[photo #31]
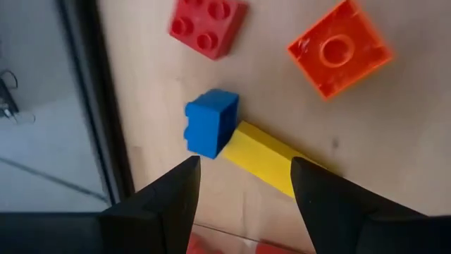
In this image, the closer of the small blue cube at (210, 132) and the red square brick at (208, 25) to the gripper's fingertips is the small blue cube.
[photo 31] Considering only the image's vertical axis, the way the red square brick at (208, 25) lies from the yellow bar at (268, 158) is up.
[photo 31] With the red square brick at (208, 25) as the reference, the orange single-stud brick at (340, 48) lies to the right in the picture.
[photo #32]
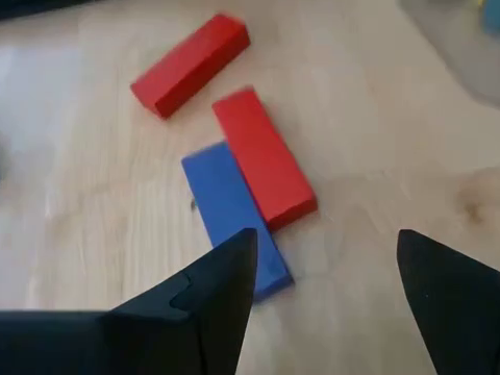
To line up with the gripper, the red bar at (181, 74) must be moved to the right in this image.
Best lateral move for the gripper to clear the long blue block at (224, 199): right.
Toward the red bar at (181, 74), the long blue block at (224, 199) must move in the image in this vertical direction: up.
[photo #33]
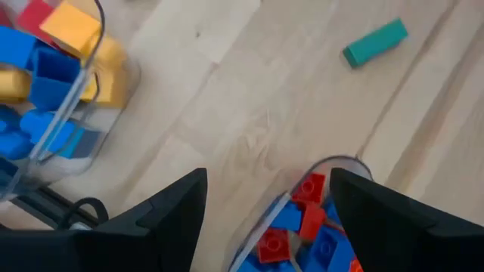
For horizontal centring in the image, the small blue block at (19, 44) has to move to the right.
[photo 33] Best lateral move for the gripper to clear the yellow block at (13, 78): right.
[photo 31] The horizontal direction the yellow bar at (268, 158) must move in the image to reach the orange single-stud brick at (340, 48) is right.
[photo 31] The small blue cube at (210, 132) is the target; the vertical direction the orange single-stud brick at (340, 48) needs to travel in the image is down.
